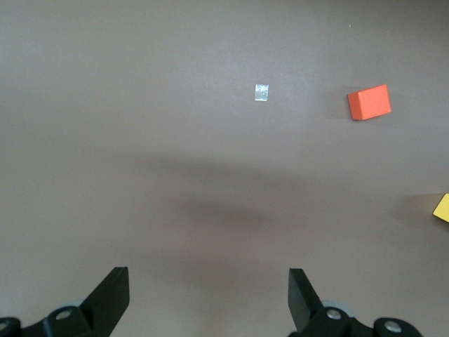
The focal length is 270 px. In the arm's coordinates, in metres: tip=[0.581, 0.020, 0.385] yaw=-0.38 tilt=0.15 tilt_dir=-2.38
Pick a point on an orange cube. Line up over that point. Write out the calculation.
Orange cube: at (368, 103)
Where the gripper would land: (233, 159)
Gap right in the picture ≈ 0.238 m
Gap up in the picture ≈ 0.103 m
Picture right, in the arm's axes = (cos(yaw), sin(yaw)) = (cos(-0.38), sin(-0.38)) = (0.929, -0.371)
Picture up, in the arm's axes = (-sin(yaw), cos(yaw)) = (0.371, 0.929)
Move = gap right × picture right + gap up × picture up = 0.238 × (0.929, -0.371) + 0.103 × (0.371, 0.929) = (0.259, 0.007) m
Target = tip + move = (0.581, 0.020) + (0.259, 0.007) = (0.840, 0.027) m
Distance to move = √(0.259² + 0.007²) = 0.259 m
Already lined up (within 0.02 m)? 0.259 ≥ 0.02, so no
